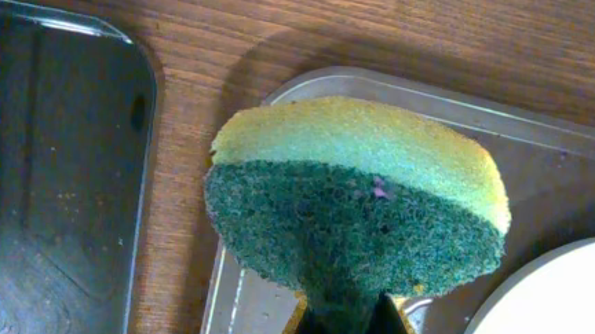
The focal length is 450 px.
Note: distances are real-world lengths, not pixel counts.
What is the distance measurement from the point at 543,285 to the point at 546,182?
5.9cm

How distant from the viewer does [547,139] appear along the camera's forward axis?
0.219 metres

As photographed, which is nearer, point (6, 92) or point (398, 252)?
point (398, 252)

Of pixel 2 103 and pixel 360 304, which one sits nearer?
pixel 360 304

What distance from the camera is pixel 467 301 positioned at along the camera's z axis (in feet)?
0.796

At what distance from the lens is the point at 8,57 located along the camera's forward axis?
209mm

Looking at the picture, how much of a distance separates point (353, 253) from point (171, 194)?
15.7 cm

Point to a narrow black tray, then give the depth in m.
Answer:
(10, 206), 0.225 m

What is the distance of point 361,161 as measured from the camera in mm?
82

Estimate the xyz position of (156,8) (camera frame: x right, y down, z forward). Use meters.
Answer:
(-0.062, -0.071, 0.207)

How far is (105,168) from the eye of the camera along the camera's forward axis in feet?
0.726

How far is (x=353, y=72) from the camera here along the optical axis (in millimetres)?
199

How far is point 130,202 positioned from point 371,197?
0.560 feet

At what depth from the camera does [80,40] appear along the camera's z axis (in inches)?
8.15

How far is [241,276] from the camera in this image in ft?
0.773

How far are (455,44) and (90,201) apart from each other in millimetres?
191

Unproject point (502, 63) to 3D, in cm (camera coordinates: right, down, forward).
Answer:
(10.3, -5.2, 21.2)

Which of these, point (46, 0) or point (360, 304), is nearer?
point (360, 304)
